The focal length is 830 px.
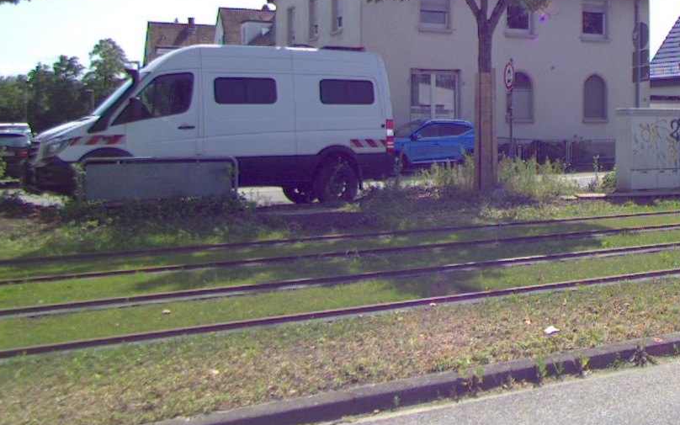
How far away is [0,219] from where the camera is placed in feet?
44.4

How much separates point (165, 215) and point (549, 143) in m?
16.2

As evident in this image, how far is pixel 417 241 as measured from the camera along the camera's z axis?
1158 centimetres

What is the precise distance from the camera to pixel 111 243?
39.3 feet

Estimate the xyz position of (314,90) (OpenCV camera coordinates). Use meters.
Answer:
(-0.42, -2.06, 14.92)

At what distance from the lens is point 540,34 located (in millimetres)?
29009

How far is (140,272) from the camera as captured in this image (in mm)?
10242

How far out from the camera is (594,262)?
9404mm

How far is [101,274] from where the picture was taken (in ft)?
33.8

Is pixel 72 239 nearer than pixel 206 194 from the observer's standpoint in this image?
Yes

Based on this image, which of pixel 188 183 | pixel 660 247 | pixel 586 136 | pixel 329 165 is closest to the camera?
pixel 660 247

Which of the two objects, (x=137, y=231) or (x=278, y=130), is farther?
(x=278, y=130)

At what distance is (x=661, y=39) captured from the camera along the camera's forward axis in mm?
45210

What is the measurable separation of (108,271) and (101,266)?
50 centimetres

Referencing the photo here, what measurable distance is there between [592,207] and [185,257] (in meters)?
7.20

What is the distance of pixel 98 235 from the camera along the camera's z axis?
12.2m

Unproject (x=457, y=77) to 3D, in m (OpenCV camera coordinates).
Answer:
(4.01, -4.41, 28.10)

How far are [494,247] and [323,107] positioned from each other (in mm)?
5205

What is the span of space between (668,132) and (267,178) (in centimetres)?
821

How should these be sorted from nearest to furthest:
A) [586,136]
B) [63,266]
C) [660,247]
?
[660,247], [63,266], [586,136]

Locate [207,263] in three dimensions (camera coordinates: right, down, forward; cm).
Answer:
(-151, 56, 1060)

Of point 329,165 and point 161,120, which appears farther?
point 329,165

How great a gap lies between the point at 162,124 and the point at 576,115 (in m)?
19.7
